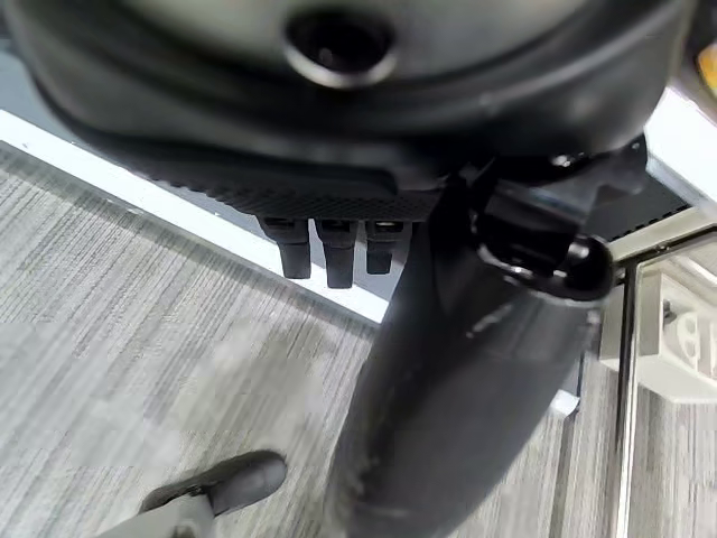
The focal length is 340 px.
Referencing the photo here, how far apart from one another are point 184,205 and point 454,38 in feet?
1.60

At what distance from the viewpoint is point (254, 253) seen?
469 mm

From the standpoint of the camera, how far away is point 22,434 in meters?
0.47

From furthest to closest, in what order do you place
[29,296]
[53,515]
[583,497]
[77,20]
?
1. [583,497]
2. [29,296]
3. [53,515]
4. [77,20]

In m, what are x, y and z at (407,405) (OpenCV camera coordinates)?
(0.007, 0.025, 0.069)

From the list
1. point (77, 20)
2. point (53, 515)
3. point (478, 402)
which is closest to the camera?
point (77, 20)

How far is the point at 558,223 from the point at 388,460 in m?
0.06

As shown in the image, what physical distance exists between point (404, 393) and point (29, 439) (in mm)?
652

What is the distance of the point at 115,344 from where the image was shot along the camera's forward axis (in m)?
0.53

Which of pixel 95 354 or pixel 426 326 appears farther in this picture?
pixel 95 354

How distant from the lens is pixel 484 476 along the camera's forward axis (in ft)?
0.24

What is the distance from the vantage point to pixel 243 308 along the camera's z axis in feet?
1.99

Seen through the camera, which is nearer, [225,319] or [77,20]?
[77,20]

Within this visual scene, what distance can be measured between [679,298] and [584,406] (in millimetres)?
321

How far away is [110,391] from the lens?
514 mm

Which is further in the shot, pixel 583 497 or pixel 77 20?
pixel 583 497

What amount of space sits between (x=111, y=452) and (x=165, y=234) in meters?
0.34

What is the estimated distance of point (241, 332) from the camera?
596mm

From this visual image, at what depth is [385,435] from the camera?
0.07 m

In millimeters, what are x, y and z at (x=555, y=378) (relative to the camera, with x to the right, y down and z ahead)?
(33, 18, 64)

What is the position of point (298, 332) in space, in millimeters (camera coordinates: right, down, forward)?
(-140, 93, 630)

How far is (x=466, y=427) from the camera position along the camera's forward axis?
0.07 m

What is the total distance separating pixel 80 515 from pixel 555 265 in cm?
67.1
